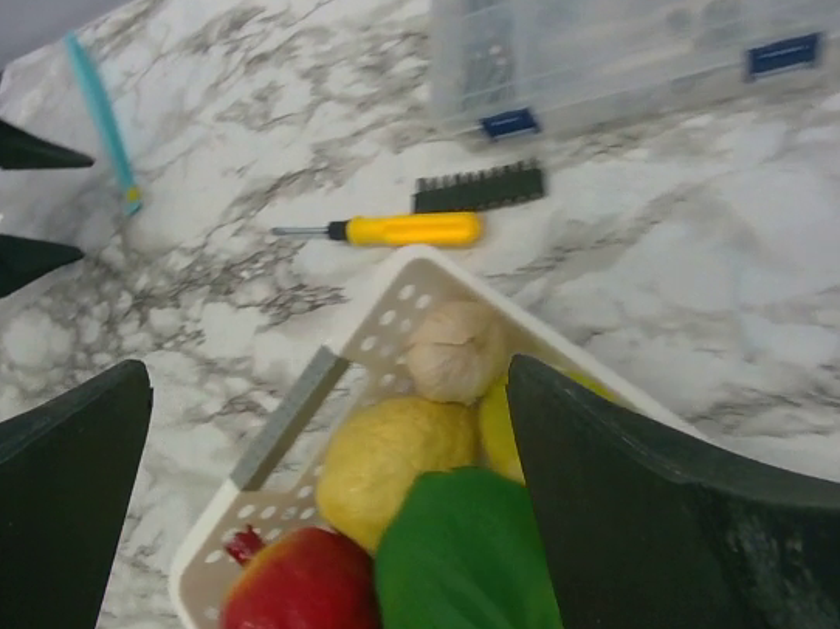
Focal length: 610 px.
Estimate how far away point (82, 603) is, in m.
0.110
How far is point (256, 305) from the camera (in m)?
0.421
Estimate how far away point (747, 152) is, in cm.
28.1
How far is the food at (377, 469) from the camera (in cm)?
27.8
